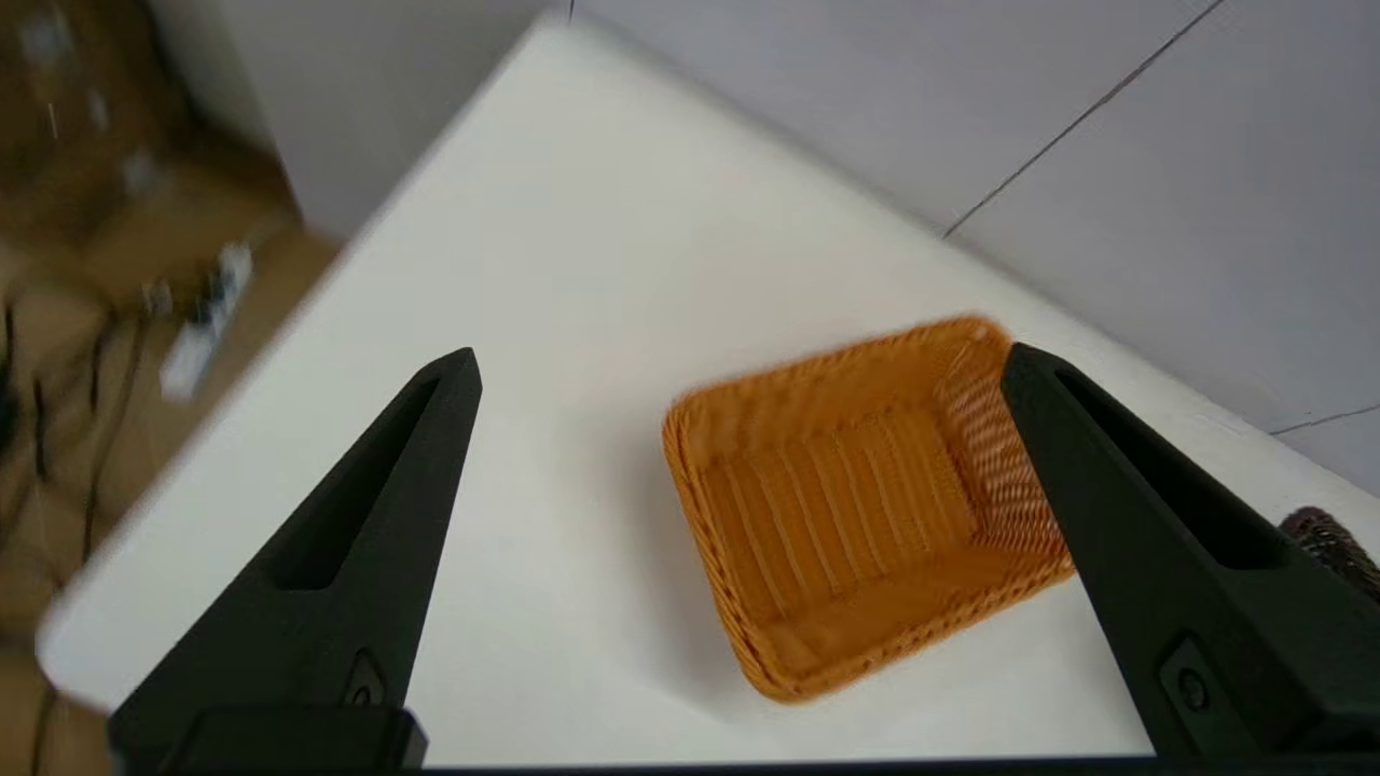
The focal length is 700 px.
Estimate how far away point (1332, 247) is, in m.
0.503
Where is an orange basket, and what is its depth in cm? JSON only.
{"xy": [865, 502], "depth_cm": 53.5}
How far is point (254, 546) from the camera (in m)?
0.409
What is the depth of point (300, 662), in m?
0.065
